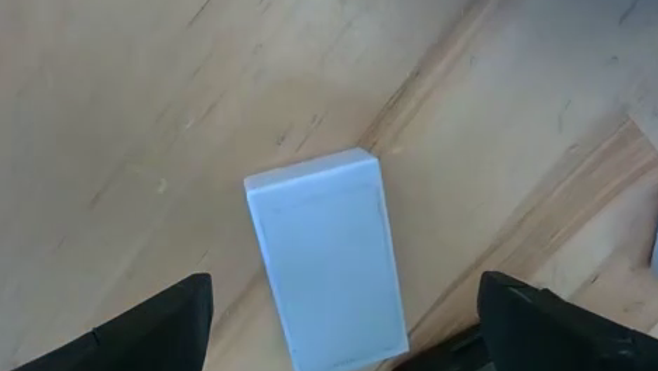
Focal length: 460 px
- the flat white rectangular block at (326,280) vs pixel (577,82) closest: the flat white rectangular block at (326,280)
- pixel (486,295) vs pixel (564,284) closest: pixel (486,295)
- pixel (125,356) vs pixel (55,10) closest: pixel (125,356)
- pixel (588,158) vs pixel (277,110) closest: pixel (277,110)
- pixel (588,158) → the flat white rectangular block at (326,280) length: 9.5 cm
